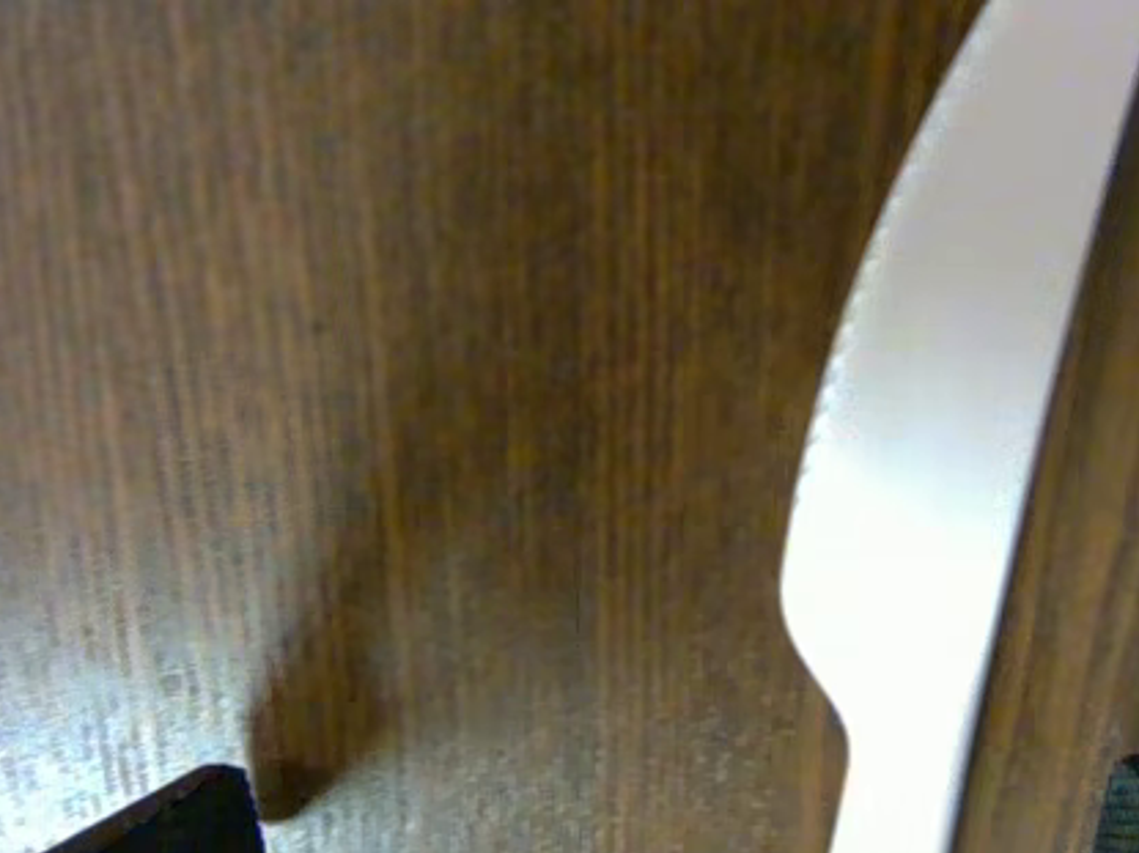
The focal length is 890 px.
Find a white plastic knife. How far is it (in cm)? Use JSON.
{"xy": [961, 303], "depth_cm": 8.7}
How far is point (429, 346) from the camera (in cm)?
8.6
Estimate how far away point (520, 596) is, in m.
0.095
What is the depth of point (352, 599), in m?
0.094
